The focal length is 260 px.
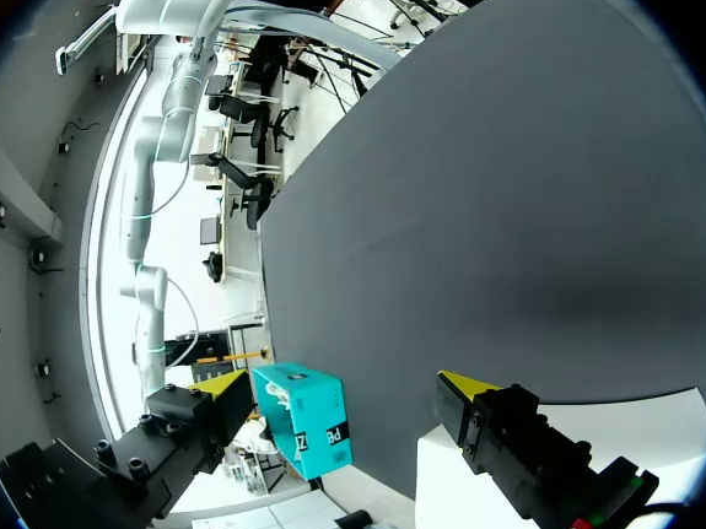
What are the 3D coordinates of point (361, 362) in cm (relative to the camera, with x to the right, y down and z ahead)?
(2.1, 23.1, 58.1)

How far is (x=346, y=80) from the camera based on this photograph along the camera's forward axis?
196.6 cm

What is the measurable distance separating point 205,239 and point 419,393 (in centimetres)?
323.0

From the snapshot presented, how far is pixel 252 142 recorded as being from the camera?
9.612 feet

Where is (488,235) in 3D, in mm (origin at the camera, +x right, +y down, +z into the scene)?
(193, -44, 335)

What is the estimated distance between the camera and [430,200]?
0.418 m

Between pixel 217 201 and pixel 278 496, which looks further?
pixel 217 201

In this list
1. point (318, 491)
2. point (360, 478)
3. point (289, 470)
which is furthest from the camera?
point (289, 470)

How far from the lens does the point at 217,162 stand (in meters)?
2.307

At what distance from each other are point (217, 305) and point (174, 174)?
2.014m

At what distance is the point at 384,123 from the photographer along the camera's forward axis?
49.7 centimetres

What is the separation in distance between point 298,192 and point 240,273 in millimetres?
2730

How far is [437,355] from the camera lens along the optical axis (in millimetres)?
405

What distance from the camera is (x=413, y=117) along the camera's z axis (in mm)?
433

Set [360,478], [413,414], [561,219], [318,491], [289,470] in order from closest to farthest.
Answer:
[561,219]
[413,414]
[360,478]
[318,491]
[289,470]

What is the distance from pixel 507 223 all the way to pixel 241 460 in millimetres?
3809

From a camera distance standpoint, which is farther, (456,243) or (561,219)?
(456,243)

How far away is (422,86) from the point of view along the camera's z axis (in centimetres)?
40.5

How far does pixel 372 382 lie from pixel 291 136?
2.992 metres

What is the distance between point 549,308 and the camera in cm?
25.7

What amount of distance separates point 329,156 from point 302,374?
2.122 feet

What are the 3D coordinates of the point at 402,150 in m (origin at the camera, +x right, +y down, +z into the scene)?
(0.096, -0.222, 0.463)

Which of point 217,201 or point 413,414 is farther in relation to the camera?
point 217,201
